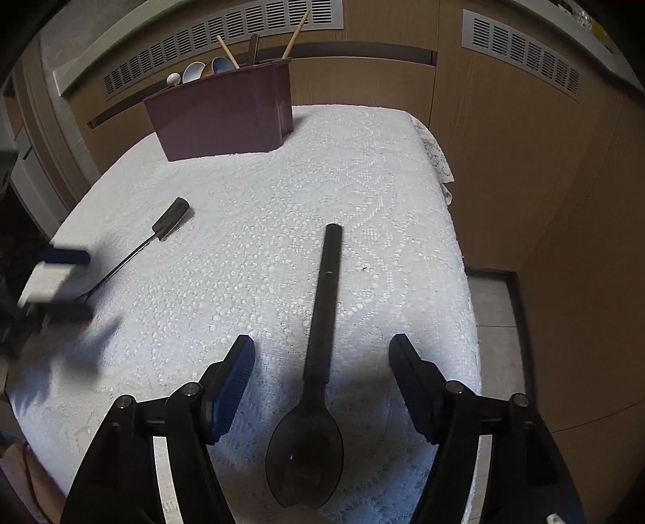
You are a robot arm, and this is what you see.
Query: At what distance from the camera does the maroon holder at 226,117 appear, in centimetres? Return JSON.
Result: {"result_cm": 22.1}
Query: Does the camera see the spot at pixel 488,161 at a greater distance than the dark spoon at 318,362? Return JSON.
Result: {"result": true}
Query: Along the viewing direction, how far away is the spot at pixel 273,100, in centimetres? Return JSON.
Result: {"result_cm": 21.0}
